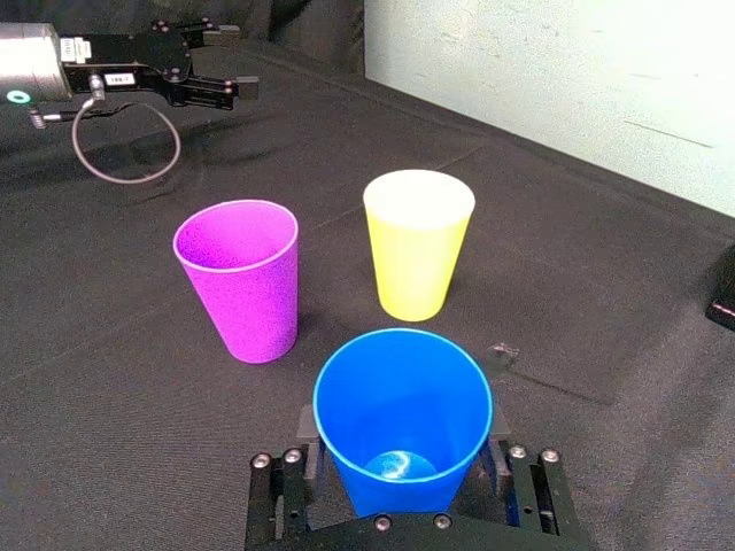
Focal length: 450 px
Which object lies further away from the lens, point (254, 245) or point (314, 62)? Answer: point (314, 62)
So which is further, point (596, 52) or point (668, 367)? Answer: point (596, 52)
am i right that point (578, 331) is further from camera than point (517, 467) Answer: Yes
